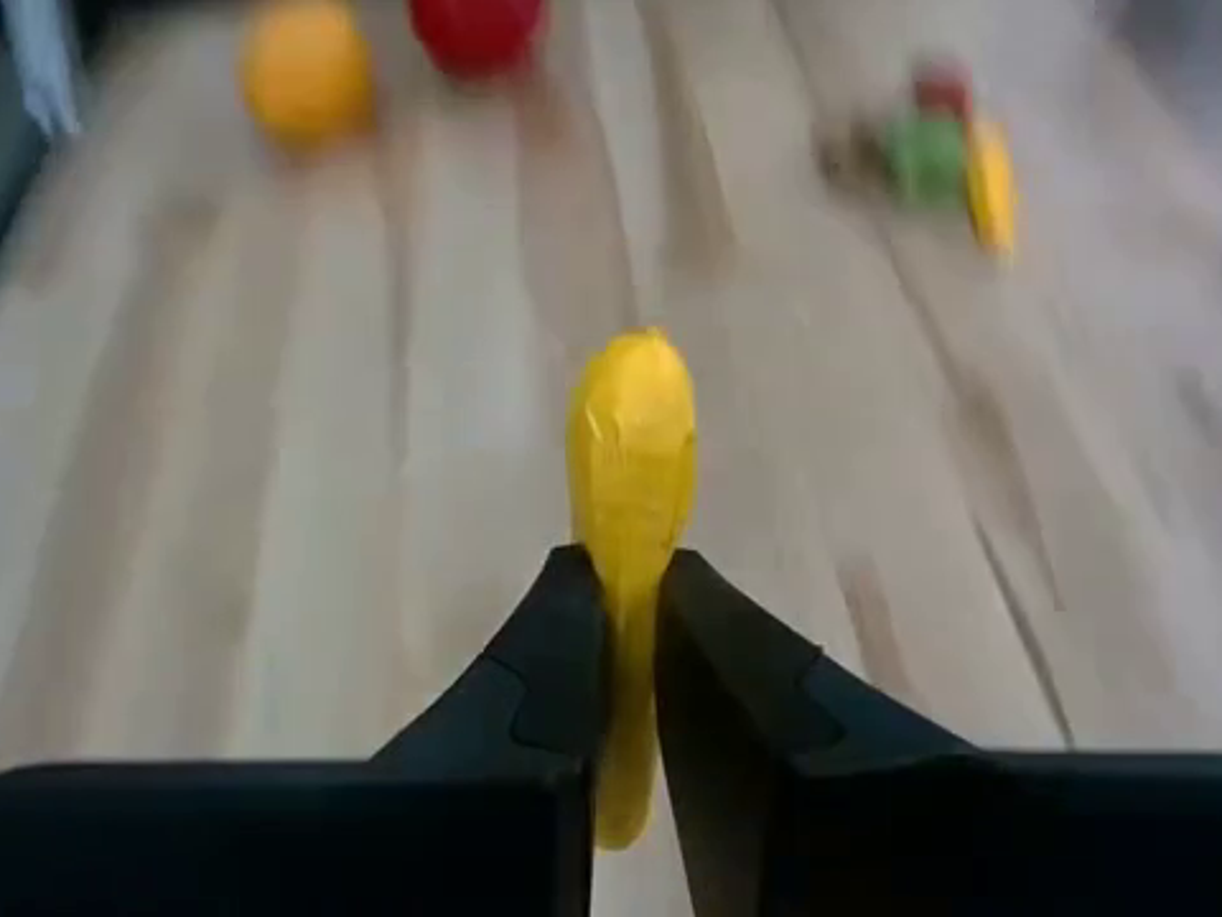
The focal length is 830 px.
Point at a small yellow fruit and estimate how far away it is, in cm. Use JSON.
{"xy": [306, 67], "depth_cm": 36.6}
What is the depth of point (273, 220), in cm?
36.7
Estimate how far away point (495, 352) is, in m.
0.31
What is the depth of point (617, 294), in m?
0.32
